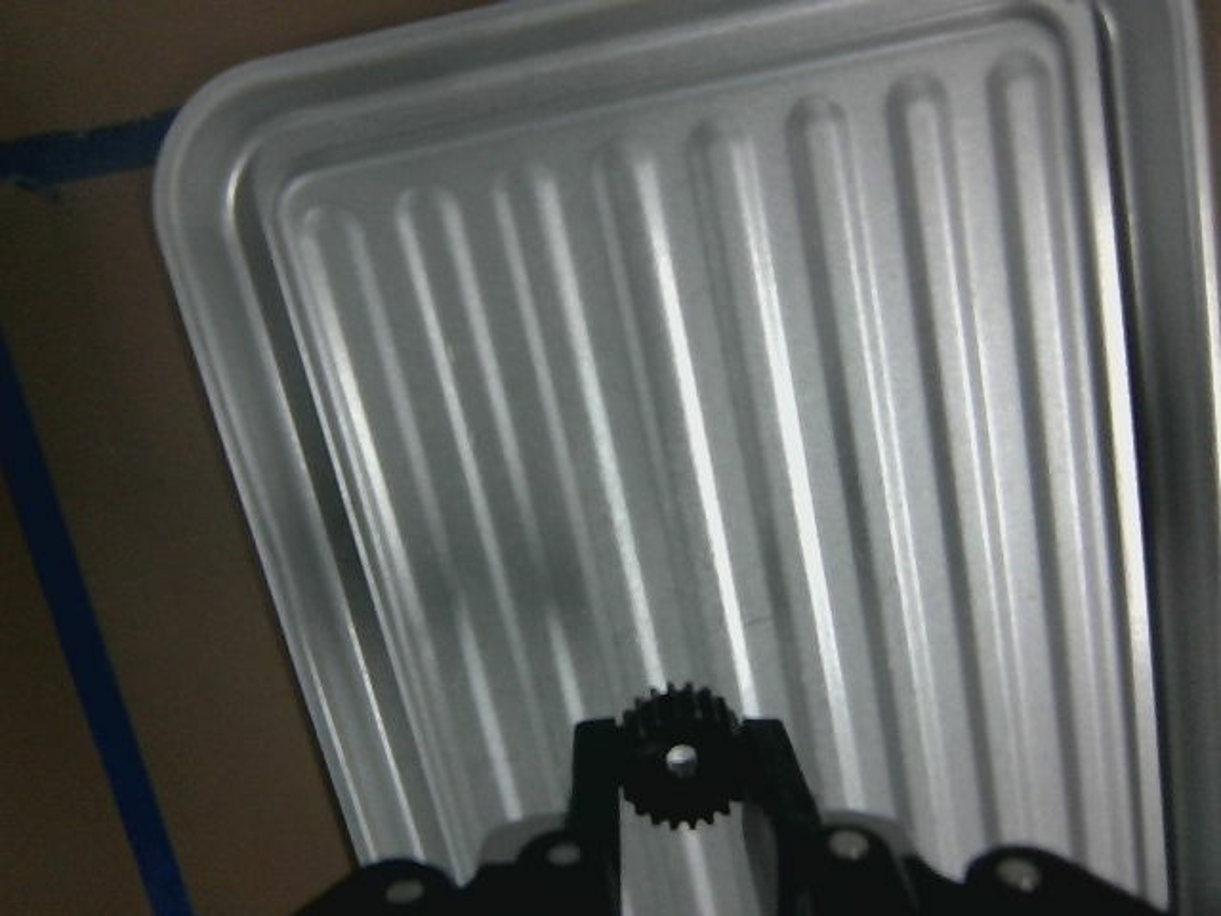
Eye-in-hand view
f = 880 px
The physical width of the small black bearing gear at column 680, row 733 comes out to 19 mm.
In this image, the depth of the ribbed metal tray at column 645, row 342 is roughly 186 mm.
